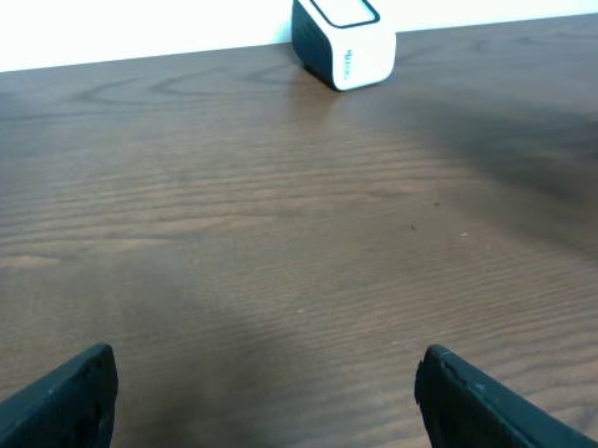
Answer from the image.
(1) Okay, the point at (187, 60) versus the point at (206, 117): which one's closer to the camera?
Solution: point at (206, 117)
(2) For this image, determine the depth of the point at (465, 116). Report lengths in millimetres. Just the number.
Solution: 448
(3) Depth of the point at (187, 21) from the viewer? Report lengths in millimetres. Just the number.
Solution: 518
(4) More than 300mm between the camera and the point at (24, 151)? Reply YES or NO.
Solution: YES
